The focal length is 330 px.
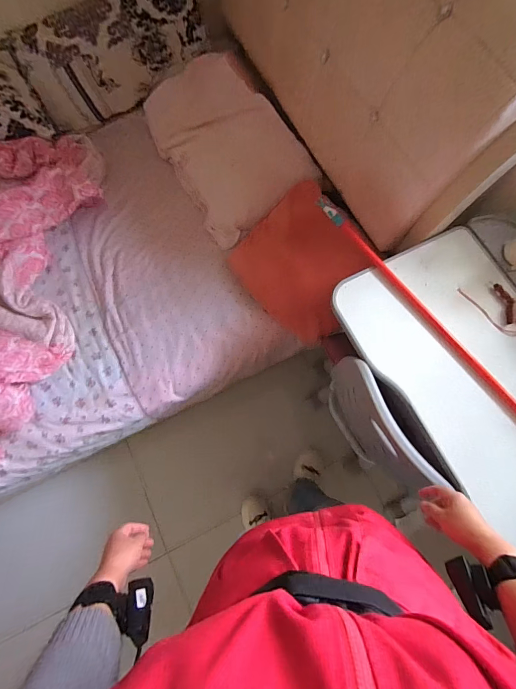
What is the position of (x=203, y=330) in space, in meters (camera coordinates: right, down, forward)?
(-0.156, -0.041, 0.950)

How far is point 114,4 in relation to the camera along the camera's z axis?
39.02 inches

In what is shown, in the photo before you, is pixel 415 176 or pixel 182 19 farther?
pixel 182 19

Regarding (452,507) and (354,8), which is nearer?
(452,507)

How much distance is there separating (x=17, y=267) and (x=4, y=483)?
58.5 centimetres

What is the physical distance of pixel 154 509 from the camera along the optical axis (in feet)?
4.239

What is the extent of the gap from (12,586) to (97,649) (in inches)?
62.87

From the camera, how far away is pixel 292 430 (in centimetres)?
163.0

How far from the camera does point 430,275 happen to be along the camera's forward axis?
2.549ft

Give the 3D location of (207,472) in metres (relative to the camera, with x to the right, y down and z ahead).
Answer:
(-0.224, 0.564, 1.477)

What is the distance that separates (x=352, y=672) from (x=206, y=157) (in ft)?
3.969

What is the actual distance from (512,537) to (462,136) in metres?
0.793

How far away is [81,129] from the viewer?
111.2cm

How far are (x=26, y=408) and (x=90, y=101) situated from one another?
98.8cm

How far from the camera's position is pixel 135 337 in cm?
94.6

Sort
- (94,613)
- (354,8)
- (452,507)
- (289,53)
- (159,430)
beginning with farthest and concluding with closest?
(159,430), (289,53), (354,8), (452,507), (94,613)

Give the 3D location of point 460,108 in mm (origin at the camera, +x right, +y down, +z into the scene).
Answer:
(368, -429, 600)

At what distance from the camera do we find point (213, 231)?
1.038m

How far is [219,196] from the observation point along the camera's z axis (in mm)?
1056

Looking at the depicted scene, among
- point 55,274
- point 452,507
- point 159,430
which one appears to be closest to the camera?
point 452,507

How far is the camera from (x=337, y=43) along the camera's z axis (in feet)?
2.453

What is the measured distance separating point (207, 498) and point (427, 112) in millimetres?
1492

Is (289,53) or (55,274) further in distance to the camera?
(55,274)
